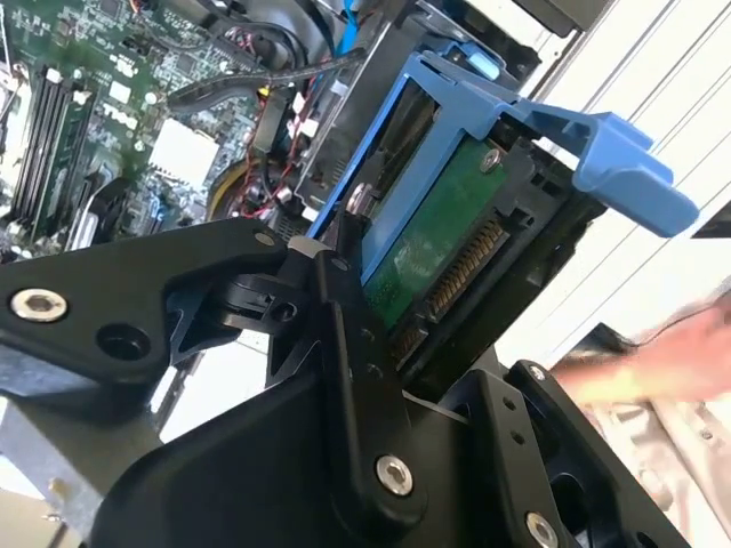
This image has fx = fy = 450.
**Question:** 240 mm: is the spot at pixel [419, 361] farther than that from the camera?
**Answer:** No

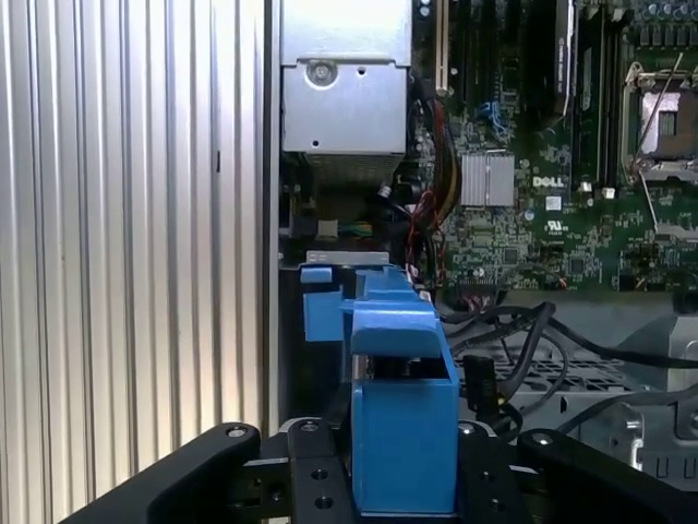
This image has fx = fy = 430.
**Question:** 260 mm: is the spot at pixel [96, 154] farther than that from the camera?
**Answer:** Yes

